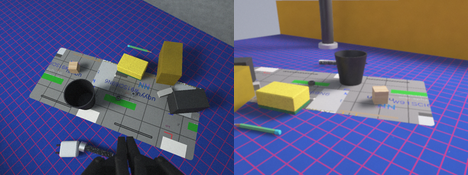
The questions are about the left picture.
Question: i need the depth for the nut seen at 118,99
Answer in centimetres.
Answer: 42.3 cm

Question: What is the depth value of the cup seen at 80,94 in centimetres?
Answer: 43.4 cm

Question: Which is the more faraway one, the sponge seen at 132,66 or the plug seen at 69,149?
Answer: the sponge

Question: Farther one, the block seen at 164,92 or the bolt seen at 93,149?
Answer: the block

